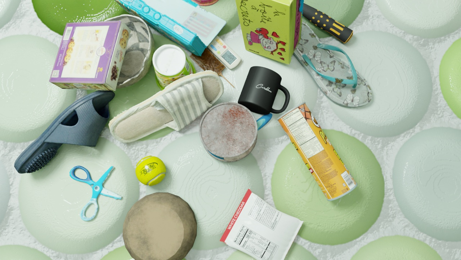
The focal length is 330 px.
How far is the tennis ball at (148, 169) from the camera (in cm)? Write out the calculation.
Opposite edges: (135, 170), (166, 170)
True size parallel to the image plane ≈ 6.8 cm
Size in the image = 166 − 135 = 31 px
Distance = focal length × true size / size in the image = 330 × 6.8 / 31 = 72.4 cm
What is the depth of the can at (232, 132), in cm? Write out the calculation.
Opposite edges: (228, 102), (228, 162)
True size parallel to the image plane ≈ 13.5 cm
Size in the image = 162 − 102 = 60 px
Distance = focal length × true size / size in the image = 330 × 13.5 / 60 = 74.2 cm
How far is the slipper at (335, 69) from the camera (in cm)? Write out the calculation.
Opposite edges: (302, 22), (364, 105)
True size parallel to the image plane ≈ 24.6 cm
Size in the image = √((364 − 302)² + (105 − 22)²) = 104 px
Distance = focal length × true size / size in the image = 330 × 24.6 / 104 = 78.1 cm
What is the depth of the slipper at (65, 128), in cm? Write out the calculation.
Opposite edges: (28, 172), (110, 91)
True size parallel to the image plane ≈ 25.3 cm
Size in the image = √((110 − 28)² + (172 − 91)²) = 115 px
Distance = focal length × true size / size in the image = 330 × 25.3 / 115 = 72.6 cm
